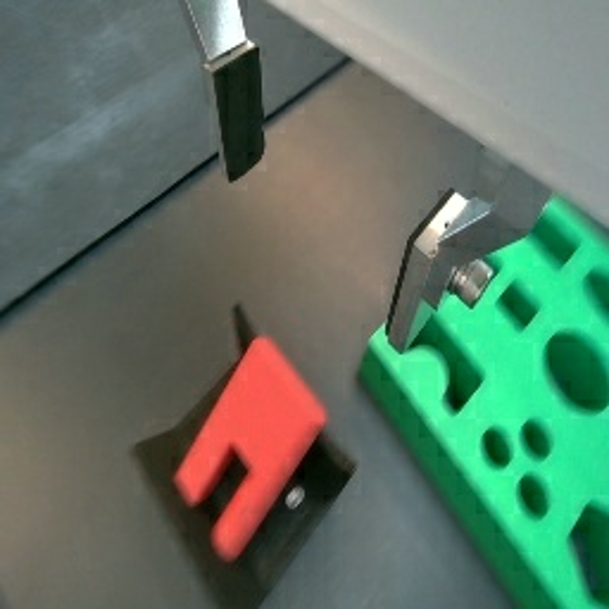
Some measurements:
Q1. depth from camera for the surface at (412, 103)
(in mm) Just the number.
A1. 479

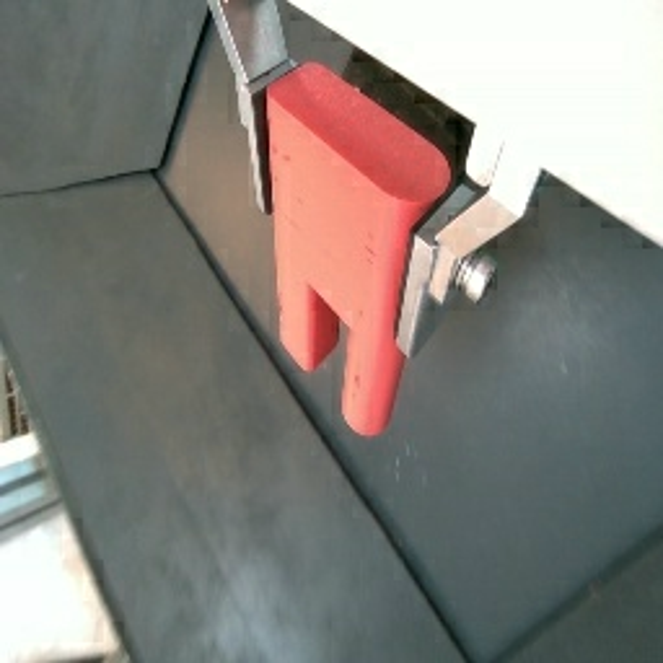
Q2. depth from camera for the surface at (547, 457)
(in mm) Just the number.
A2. 277

